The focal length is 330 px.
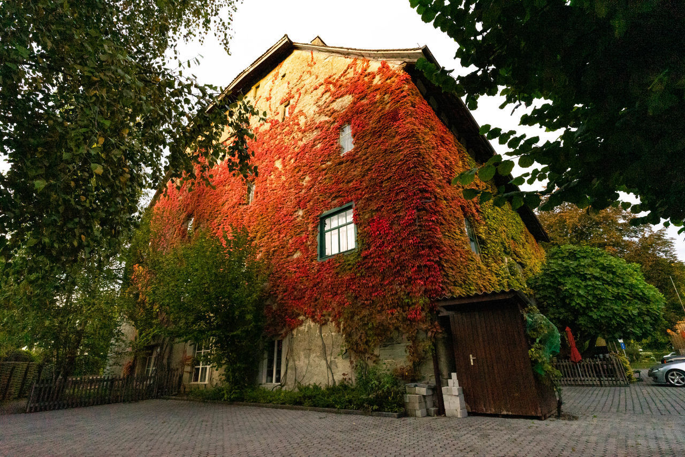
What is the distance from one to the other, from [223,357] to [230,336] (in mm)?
703

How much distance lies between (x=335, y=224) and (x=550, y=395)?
703 cm

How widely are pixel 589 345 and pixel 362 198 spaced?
46.4ft

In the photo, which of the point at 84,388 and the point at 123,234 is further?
the point at 84,388

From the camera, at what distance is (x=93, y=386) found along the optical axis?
12281mm

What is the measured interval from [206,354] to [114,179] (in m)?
7.84

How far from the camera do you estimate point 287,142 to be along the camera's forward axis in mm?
13969

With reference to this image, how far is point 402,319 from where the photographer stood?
811 cm

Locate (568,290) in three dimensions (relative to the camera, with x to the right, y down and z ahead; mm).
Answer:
(9568, 2604, 13938)

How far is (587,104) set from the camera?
9.54ft

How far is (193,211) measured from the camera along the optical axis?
18.3 meters

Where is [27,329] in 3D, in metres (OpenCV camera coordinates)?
(-12.06, 3.87, 12.59)

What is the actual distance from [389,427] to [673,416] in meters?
5.70

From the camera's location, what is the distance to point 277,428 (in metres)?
6.23

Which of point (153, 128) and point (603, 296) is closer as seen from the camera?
point (153, 128)

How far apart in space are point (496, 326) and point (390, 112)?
692 centimetres

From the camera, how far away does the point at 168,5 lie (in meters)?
6.77

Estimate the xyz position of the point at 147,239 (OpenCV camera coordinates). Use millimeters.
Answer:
(-9568, 525, 16156)

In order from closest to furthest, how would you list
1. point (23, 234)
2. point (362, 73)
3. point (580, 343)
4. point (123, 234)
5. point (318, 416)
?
point (23, 234) → point (123, 234) → point (318, 416) → point (362, 73) → point (580, 343)

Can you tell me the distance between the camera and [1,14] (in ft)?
12.6

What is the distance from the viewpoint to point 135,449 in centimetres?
509

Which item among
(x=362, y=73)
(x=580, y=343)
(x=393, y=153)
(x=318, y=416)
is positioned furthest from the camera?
(x=580, y=343)

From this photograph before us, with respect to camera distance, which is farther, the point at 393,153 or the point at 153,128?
the point at 393,153
